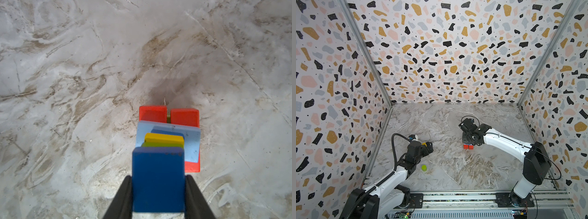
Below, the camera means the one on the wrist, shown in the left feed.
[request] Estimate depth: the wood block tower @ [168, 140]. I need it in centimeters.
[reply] The wood block tower @ [168, 140] sits about 12.2 cm away.
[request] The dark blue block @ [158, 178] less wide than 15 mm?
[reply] nope
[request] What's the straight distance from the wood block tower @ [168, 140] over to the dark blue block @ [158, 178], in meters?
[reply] Roughly 0.037 m in a straight line.
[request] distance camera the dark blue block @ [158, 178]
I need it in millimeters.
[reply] 87 mm, roughly.
